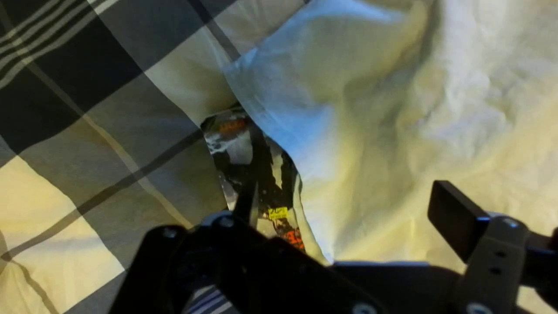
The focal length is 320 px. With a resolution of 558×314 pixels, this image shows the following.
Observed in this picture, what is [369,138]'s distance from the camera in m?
0.28

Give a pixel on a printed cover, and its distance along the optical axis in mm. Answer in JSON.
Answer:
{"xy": [279, 183], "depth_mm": 309}

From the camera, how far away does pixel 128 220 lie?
335 millimetres

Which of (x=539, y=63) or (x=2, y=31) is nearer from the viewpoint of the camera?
(x=539, y=63)

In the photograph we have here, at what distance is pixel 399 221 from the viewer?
0.28m

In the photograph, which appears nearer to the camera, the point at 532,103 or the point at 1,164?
the point at 532,103

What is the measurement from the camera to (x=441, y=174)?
0.824 ft

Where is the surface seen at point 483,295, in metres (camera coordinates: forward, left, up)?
(0.073, -0.046, -0.031)

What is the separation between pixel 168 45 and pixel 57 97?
12.1 centimetres

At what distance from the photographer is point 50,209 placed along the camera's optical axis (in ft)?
1.08

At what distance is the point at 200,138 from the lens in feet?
1.08

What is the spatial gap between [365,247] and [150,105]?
24.6cm

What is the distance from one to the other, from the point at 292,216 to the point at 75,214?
224mm

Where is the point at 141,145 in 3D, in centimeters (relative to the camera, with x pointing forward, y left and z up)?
(32.6, 14.2, 1.3)

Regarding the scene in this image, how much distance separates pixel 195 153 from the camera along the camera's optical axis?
330 mm

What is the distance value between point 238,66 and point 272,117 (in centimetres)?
5.6

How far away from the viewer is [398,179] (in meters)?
0.27

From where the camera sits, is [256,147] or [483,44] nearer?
[483,44]
